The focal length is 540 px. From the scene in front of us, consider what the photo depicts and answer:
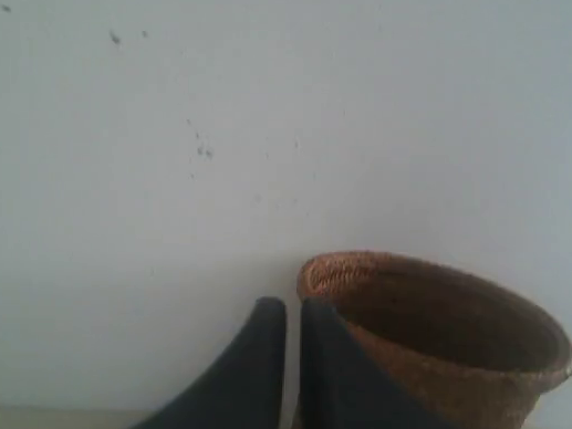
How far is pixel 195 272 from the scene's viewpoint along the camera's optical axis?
1.991 ft

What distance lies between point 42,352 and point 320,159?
14.37 inches

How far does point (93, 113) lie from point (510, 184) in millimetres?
478

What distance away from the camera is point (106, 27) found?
0.532 metres

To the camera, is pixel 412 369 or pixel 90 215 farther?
pixel 90 215

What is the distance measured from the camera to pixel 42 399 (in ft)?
2.023

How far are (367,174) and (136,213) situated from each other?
25.8 centimetres

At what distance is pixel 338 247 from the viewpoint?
0.640m

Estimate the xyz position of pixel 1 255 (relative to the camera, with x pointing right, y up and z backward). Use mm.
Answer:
(-286, -42, -562)

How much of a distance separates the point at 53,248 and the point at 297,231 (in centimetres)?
25.6

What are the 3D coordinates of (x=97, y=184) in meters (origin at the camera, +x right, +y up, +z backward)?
(-0.192, 0.031, -0.563)

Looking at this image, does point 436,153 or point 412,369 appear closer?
point 412,369

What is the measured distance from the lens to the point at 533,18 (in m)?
0.603

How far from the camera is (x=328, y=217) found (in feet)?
2.046

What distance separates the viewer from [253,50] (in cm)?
56.2

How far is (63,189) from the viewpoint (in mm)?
558

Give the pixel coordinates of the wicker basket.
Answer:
[469,368]
